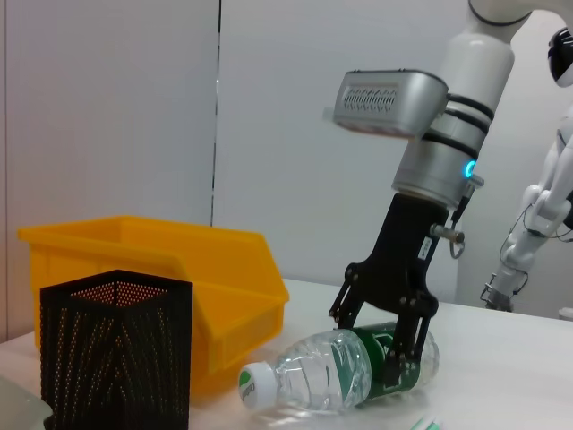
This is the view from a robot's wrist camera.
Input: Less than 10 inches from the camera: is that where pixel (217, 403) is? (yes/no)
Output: No.
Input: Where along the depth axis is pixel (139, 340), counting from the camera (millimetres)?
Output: ~344 millimetres.
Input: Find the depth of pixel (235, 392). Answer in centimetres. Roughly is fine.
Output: ~47 centimetres.
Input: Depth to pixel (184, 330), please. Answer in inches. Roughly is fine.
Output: ~15 inches.
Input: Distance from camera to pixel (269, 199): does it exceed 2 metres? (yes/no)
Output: No.
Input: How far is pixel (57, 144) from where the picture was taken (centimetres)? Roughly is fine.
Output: ~61 centimetres.
